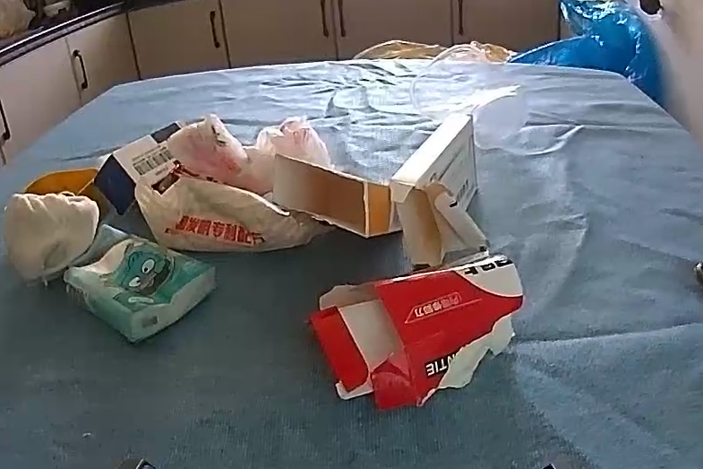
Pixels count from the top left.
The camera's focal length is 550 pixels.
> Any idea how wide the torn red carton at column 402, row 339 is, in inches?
roughly 1.9 in
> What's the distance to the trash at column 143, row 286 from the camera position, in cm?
26.8 cm or so.
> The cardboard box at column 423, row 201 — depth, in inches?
About 10.7 in.
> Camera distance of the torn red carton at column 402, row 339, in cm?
It's 21.6 cm away.
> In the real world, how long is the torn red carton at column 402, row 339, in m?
I'd say 0.083 m.
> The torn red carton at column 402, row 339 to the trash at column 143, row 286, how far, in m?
Just about 0.138 m.
